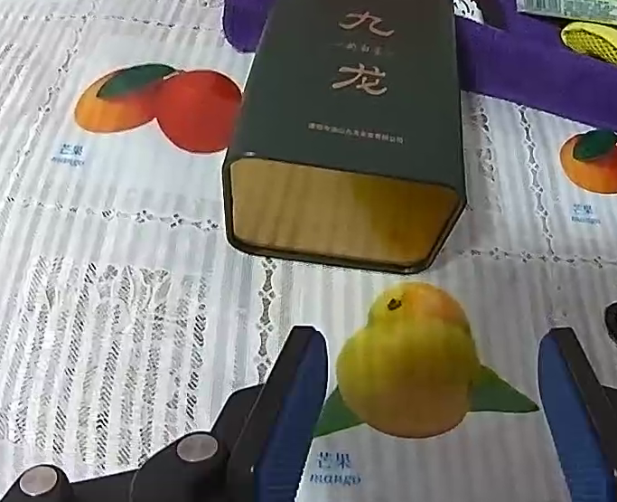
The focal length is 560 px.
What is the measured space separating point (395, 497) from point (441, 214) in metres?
0.100

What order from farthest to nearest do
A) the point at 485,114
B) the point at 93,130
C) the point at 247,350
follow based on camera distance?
the point at 485,114
the point at 93,130
the point at 247,350

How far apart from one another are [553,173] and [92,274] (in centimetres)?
22.0

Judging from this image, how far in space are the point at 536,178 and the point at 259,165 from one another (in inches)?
6.01

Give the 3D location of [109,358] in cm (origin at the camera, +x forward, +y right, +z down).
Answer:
(19.4, -7.5, 4.0)

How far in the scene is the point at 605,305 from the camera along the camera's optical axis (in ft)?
0.733

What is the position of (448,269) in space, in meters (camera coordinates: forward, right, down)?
(0.226, 0.058, 0.008)

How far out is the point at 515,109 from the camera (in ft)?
0.908

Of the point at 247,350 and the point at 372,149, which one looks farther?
the point at 247,350

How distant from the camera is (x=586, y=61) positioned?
251 mm

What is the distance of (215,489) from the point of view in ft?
0.261

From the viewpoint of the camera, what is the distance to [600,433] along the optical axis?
0.076 m

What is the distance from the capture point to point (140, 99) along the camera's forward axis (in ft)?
0.835

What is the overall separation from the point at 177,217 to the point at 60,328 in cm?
6.7

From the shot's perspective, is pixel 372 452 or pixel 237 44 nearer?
pixel 372 452

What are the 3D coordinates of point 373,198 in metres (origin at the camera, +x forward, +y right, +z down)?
(0.180, 0.021, -0.017)

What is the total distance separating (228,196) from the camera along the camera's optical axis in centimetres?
19.0

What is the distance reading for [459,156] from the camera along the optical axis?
0.177 meters

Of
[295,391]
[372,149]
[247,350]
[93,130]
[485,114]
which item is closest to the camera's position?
[295,391]

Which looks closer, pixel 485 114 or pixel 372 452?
pixel 372 452

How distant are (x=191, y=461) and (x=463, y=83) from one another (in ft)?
0.823

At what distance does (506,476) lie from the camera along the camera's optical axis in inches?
7.18

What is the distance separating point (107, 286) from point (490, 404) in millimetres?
153
